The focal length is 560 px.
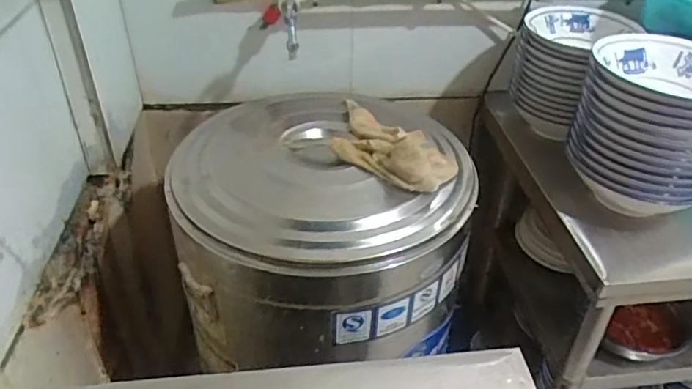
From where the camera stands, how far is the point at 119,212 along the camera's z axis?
41.30 inches

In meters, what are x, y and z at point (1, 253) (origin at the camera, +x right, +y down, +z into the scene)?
(-0.399, 0.069, 0.676)

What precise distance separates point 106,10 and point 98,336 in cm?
62.4

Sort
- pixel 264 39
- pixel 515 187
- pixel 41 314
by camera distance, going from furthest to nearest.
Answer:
pixel 515 187 → pixel 264 39 → pixel 41 314

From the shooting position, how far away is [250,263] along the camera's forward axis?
72.4cm

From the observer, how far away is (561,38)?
3.559 ft

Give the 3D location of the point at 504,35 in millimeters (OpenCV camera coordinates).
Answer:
(337, -338, 1168)

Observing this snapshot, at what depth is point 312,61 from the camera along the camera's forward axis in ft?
3.738

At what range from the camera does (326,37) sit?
1093 mm

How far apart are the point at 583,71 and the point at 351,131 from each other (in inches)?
15.58

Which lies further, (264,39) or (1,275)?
(264,39)

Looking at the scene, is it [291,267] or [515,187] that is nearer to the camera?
[291,267]

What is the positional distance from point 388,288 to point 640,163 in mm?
420

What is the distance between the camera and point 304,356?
2.614 ft

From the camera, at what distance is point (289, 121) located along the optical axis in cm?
94.8

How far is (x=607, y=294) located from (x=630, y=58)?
0.392m

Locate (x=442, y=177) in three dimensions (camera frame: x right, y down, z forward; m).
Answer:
(0.145, -0.025, 0.836)

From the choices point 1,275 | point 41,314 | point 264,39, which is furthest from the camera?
point 264,39

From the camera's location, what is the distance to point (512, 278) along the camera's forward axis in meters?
1.292

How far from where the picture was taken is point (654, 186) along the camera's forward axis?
2.710 feet

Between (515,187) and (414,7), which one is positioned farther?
(515,187)

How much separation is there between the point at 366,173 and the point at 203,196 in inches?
9.49

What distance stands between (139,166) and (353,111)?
1.890ft
